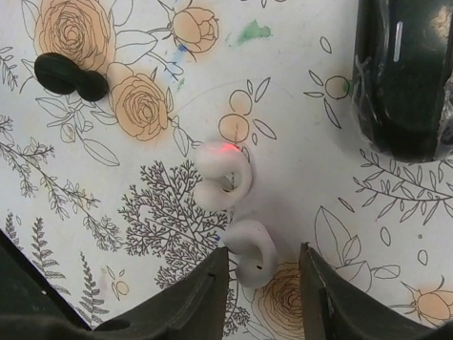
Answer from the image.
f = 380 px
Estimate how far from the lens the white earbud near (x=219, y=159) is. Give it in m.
0.139

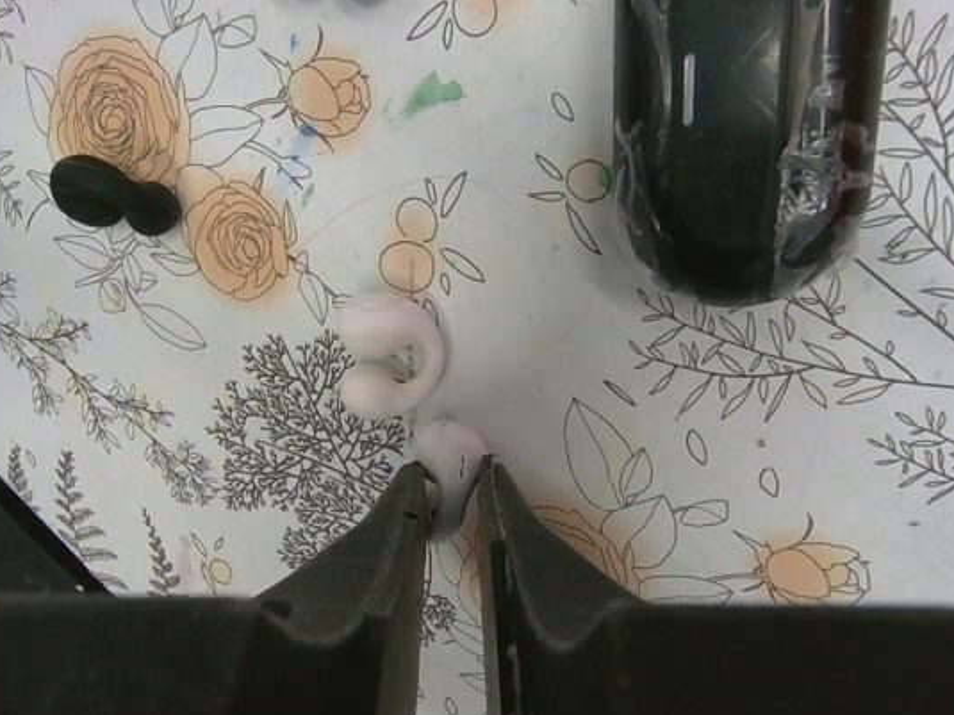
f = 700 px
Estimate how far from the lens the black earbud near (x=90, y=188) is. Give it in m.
0.148

